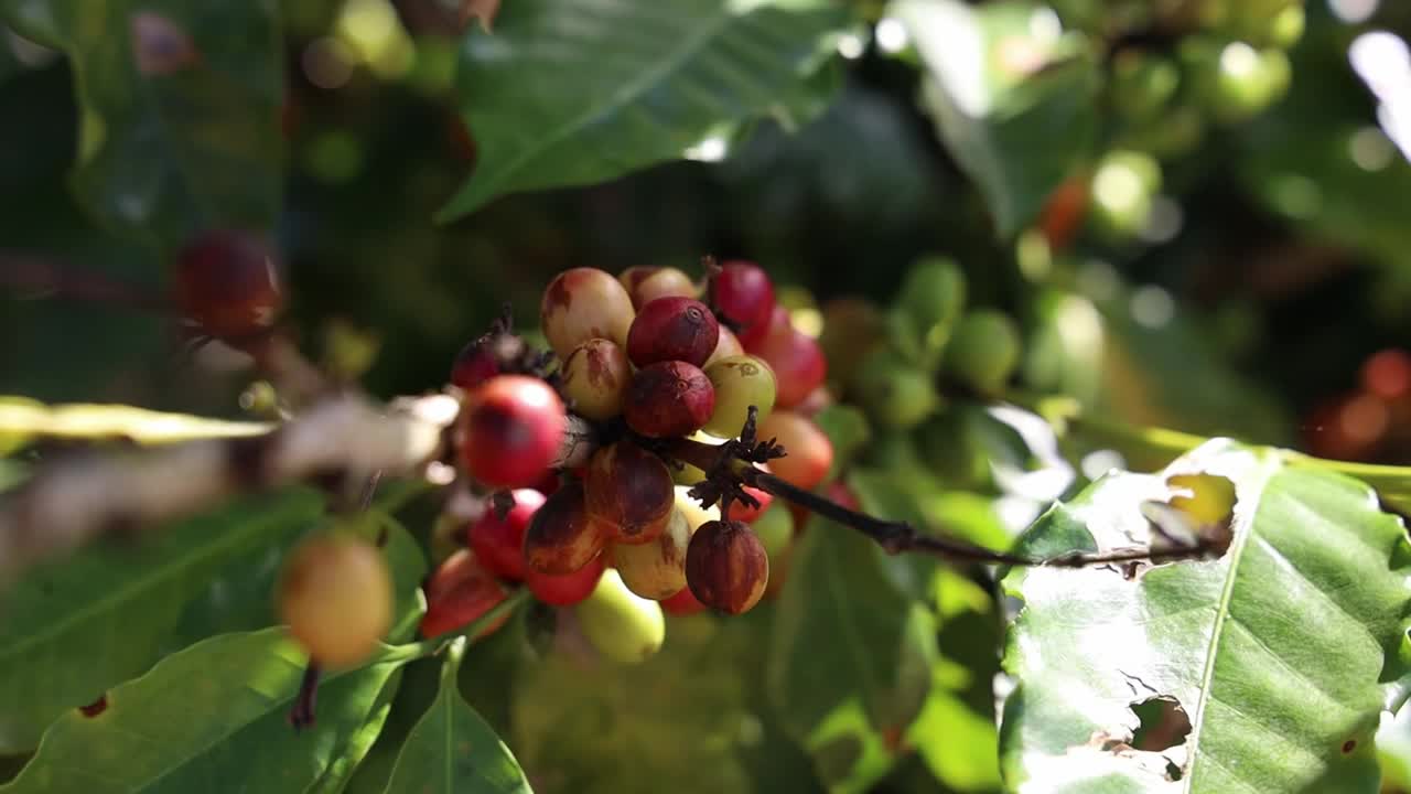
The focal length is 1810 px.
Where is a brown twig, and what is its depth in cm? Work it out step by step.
Pixel: (887, 534)
Opposite edges: (668, 450), (1214, 551)
Span in pixels = √((1214 - 668)² + (551 - 450)²) = 555 px
Physical span ≈ 7.1 cm
Depth = focal length × physical span / span in pixels = 1810 × 7.1 / 555 = 23.2 cm
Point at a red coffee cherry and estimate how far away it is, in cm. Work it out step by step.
Pixel: (512, 431)
Opposite edges: (484, 482), (538, 378)
Span in pixels = √((538 - 484)² + (482 - 378)²) = 117 px
Physical span ≈ 1.3 cm
Depth = focal length × physical span / span in pixels = 1810 × 1.3 / 117 = 20.1 cm
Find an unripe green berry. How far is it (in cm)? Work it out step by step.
Pixel: (621, 621)
Opposite edges: (590, 596), (655, 653)
Span in pixels = √((655 - 590)² + (653 - 596)²) = 86 px
Physical span ≈ 1.3 cm
Depth = focal length × physical span / span in pixels = 1810 × 1.3 / 86 = 27.4 cm
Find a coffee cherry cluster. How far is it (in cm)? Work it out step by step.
Pixel: (631, 473)
Opposite edges: (437, 634), (772, 285)
Span in pixels = √((772 - 437)² + (634 - 285)²) = 484 px
Physical span ≈ 6.5 cm
Depth = focal length × physical span / span in pixels = 1810 × 6.5 / 484 = 24.3 cm
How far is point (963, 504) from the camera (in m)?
0.342
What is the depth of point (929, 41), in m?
0.347
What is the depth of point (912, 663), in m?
0.301
